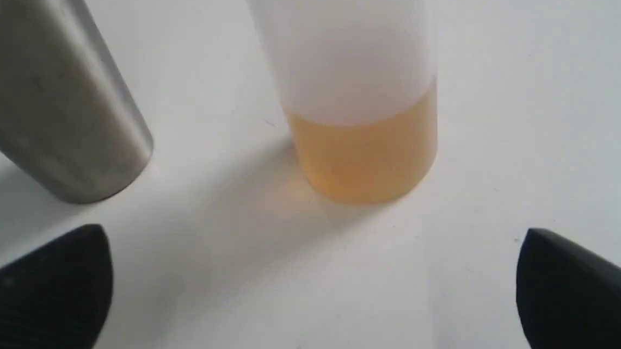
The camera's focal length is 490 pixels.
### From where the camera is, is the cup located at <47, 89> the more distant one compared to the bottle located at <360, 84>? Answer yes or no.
yes

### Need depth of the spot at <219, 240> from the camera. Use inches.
Somewhere near 8.8 in.

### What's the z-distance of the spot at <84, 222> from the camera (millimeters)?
It's about 243 mm away.

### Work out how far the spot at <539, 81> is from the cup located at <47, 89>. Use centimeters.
approx 23.9 cm

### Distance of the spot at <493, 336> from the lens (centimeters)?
18.1 cm, roughly.

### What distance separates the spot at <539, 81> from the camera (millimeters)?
Roughly 264 mm.

